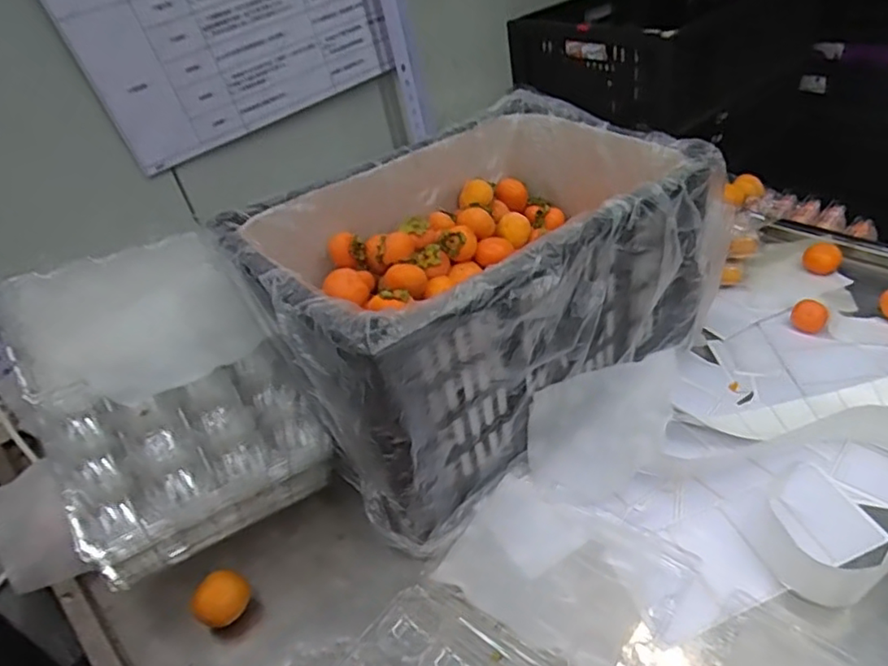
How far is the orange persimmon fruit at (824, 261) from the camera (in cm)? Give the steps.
Edges: (801, 258), (842, 258)
Physical size ≈ 6.6 cm
Size in pixels = 842 - 801 = 41 px
Focal length ≈ 600 px
Depth = focal length * physical size / size in pixels = 600 * 6.6 / 41 = 96.6 cm
